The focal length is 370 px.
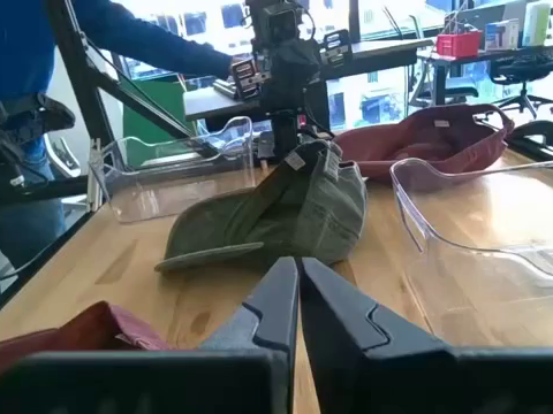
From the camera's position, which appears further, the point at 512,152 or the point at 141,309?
the point at 512,152

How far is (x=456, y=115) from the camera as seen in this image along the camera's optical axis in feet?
1.952

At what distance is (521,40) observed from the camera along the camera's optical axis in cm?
214.9

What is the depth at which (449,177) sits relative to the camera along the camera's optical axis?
51.3 centimetres

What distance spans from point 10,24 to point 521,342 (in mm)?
876

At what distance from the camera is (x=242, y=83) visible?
1.769 feet

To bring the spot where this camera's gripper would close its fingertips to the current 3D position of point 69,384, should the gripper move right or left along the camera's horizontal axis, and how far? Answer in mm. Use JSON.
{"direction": "left", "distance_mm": 27}

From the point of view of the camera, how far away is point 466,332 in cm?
29.2

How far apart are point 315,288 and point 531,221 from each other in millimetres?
440

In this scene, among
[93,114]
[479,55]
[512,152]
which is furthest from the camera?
[479,55]

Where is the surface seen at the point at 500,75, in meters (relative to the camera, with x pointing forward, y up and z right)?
(3.197, 1.121, 1.900)

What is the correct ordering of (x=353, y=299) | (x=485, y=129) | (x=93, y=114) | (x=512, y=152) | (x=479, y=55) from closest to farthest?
(x=353, y=299), (x=485, y=129), (x=512, y=152), (x=93, y=114), (x=479, y=55)

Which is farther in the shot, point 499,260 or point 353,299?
point 499,260

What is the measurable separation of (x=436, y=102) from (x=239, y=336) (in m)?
2.972

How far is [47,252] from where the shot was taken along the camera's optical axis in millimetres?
534

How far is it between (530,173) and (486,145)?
106 mm

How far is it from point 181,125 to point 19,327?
47.7 cm

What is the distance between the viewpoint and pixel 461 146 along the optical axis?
1.937 ft

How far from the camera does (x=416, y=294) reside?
340 mm

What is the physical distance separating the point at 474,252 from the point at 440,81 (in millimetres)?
2576

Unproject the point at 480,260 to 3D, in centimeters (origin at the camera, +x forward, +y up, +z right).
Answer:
(37.2, -5.3, 20.2)

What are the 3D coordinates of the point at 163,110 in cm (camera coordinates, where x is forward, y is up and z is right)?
(75.1, 19.5, -23.1)

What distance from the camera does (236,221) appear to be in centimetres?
43.1

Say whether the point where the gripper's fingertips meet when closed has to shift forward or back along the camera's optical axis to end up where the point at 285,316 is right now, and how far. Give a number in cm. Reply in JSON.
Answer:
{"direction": "back", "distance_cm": 4.1}

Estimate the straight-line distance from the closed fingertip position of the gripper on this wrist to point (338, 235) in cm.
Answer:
29.0

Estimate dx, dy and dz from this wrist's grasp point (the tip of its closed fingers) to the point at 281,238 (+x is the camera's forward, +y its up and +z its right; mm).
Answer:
(296, -16, -3)

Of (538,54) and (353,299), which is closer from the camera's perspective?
(353,299)
